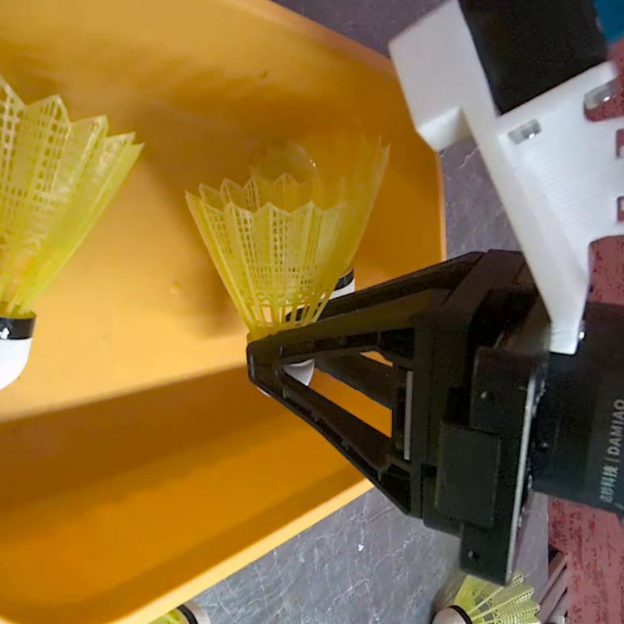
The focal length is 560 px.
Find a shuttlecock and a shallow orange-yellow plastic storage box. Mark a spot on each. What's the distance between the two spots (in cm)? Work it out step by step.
Shuttlecock: at (491, 615), depth ≈ 42.5 cm
Shallow orange-yellow plastic storage box: at (80, 493), depth ≈ 20.1 cm
Gap across the image ≈ 27.6 cm
Depth gap = 42.5 - 20.1 = 22.4 cm
Total distance = √(gap across the image² + depth gap²) = √(27.6² + 22.4²) = 35.5 cm
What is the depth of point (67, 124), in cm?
13.8
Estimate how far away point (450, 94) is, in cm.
14.6
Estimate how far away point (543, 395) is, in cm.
15.3
